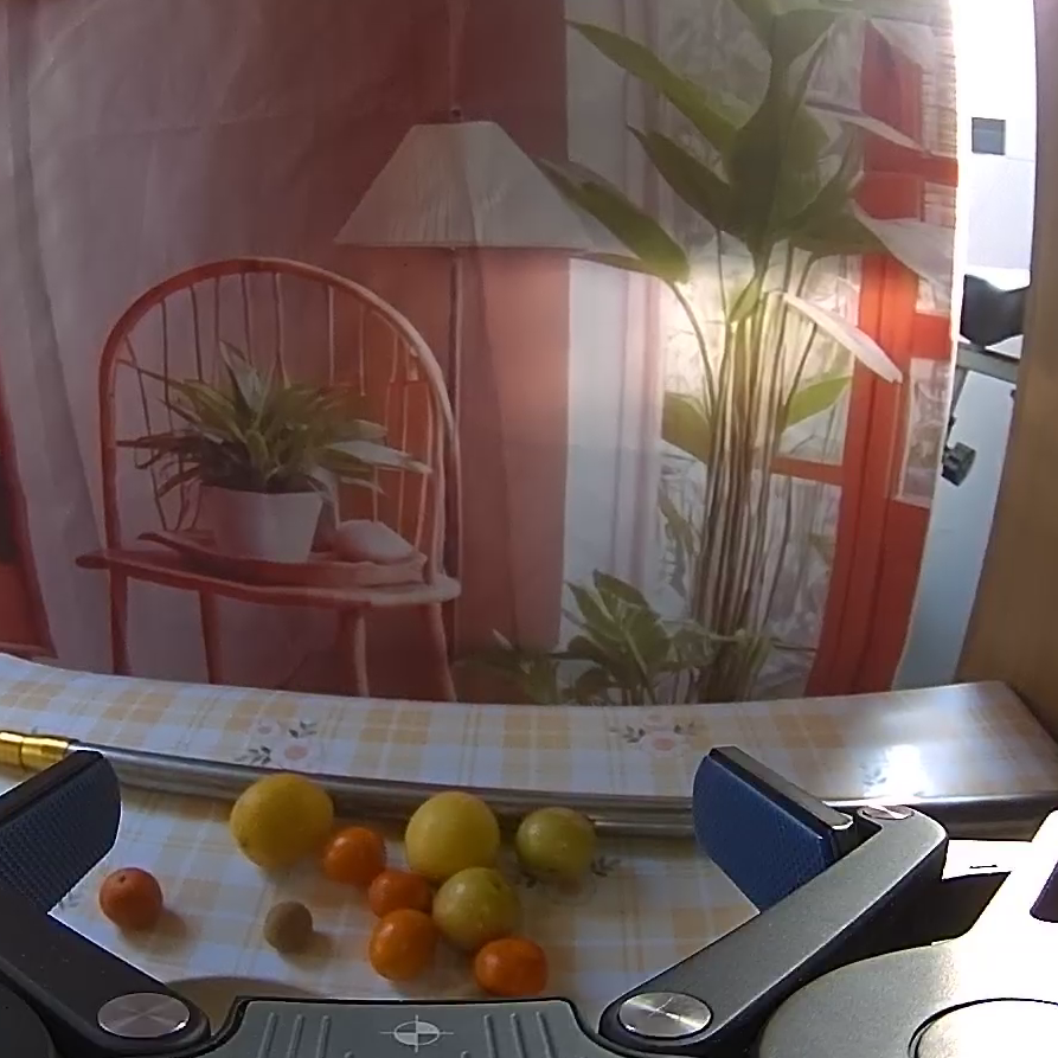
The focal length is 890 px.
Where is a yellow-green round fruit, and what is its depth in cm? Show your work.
Position in the image: (456, 829)
Opposite edges: (404, 848), (495, 820)
Apparent span = √((495 - 404)² + (848 - 820)²) = 95 px
True span ≈ 5.4 cm
Distance from the camera = focal length · true span / apparent span = 890 · 5.4 / 95 = 50.6 cm
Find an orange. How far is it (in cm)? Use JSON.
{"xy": [358, 851], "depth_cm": 49.5}
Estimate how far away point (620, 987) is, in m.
0.419
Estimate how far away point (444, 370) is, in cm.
85.7
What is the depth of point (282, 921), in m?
0.454
